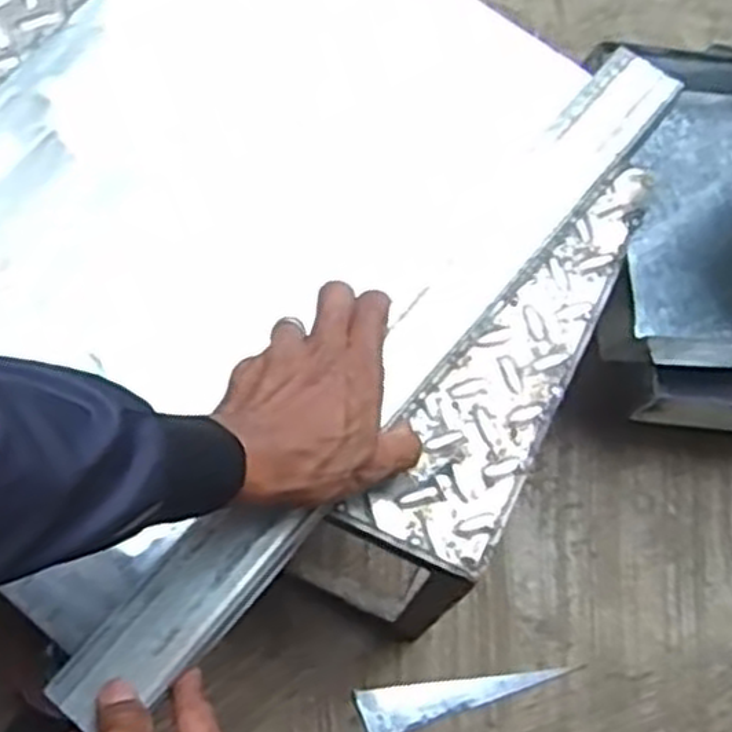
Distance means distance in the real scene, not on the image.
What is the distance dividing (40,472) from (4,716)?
1.736 ft

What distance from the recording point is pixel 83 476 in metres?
0.350

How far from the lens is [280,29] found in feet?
2.153

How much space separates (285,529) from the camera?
52.0 cm

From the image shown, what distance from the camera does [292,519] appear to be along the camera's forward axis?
52.1 centimetres

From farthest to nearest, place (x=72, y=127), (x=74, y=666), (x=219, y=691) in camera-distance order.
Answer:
(x=219, y=691) > (x=72, y=127) > (x=74, y=666)

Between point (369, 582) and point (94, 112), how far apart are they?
0.444 meters

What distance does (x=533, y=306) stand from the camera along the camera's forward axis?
23.85 inches

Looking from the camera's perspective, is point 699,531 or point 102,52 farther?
point 699,531

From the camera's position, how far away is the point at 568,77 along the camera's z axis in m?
0.650

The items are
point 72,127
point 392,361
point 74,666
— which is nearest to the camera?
point 74,666

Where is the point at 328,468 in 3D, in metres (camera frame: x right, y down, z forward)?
(-0.019, 0.052, 0.479)

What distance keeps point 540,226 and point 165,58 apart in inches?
10.98

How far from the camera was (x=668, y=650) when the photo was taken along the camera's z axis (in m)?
0.830

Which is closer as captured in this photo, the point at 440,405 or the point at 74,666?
the point at 74,666

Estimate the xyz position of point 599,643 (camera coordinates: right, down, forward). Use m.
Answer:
(0.202, 0.242, 0.827)

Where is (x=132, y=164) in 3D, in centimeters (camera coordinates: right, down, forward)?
(-15.6, -13.4, 64.0)

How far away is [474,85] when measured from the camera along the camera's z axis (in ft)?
2.106

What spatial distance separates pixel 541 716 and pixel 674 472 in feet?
0.835

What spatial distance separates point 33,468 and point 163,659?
0.195 m

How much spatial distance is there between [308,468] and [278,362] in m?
0.069

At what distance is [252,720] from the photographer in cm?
78.5
